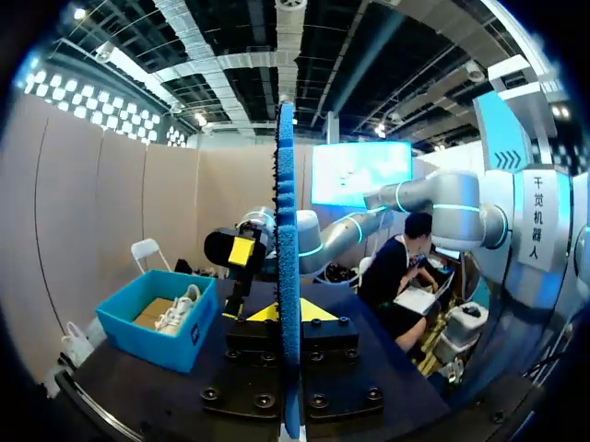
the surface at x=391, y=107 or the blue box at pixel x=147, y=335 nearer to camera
blue box at pixel x=147, y=335
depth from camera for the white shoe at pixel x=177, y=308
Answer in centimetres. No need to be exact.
49
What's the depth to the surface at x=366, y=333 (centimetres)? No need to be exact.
59
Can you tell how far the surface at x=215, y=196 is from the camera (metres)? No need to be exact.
2.50
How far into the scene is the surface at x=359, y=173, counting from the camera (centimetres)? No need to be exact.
177
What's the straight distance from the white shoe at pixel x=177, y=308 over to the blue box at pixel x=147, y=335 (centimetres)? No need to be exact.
18
